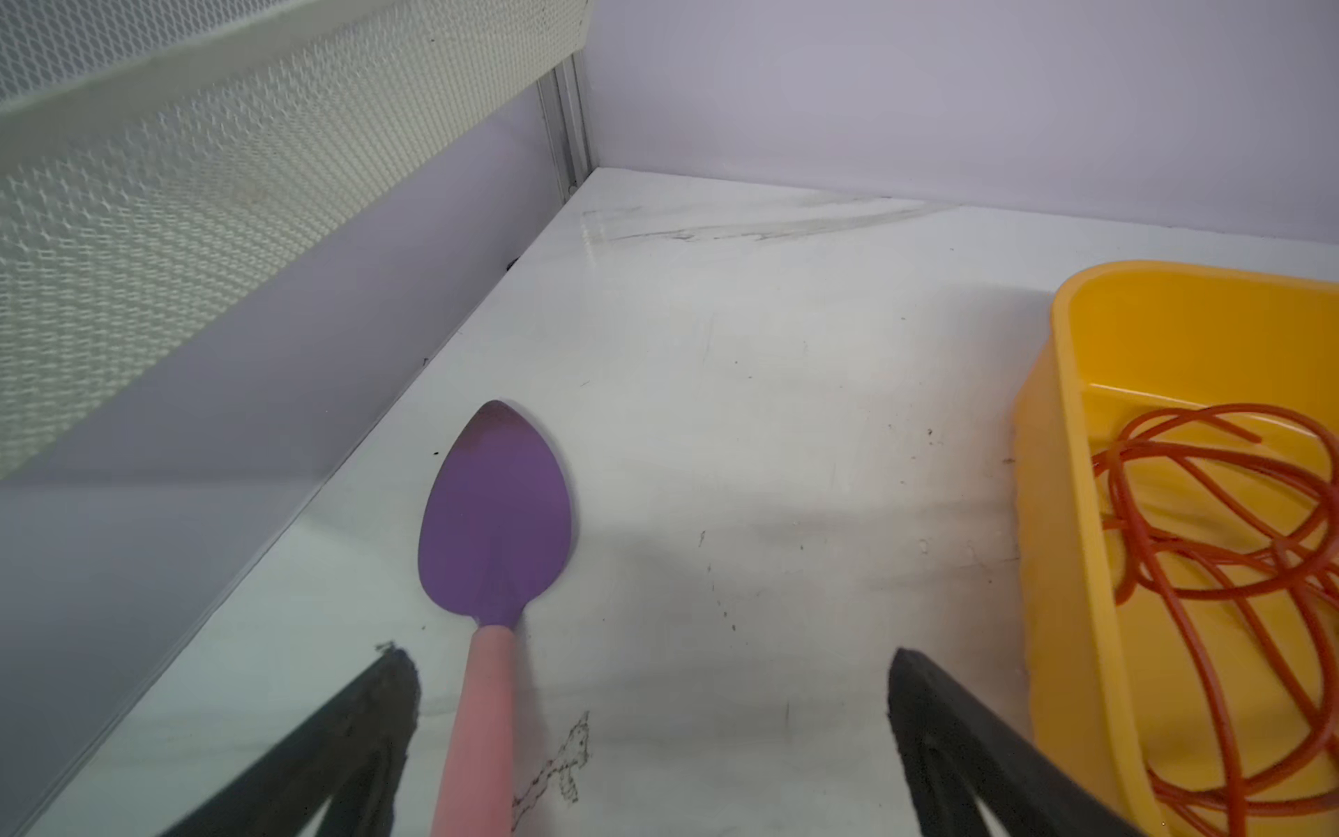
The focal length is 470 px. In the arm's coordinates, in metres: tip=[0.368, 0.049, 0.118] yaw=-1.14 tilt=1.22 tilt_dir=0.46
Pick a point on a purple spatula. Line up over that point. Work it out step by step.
Purple spatula: pixel (496, 522)
Spot straight below the gripper: (680, 771)
Gap right in the picture ≈ -0.082 m
Gap up in the picture ≈ 0.092 m
Picture right, in the arm's axes = (cos(yaw), sin(yaw)) = (cos(-1.14), sin(-1.14)) = (0.418, -0.909)
Picture up, in the arm's axes = (-sin(yaw), cos(yaw)) = (0.909, 0.418)
Move = gap right × picture right + gap up × picture up = -0.082 × (0.418, -0.909) + 0.092 × (0.909, 0.418) = (0.049, 0.113) m
Goal = tip + move = (0.368, 0.049) + (0.049, 0.113) = (0.417, 0.162) m
Distance to move = √(0.049² + 0.113²) = 0.123 m
Lined up before the move (within 0.02 m)? 0.123 ≥ 0.02, so no
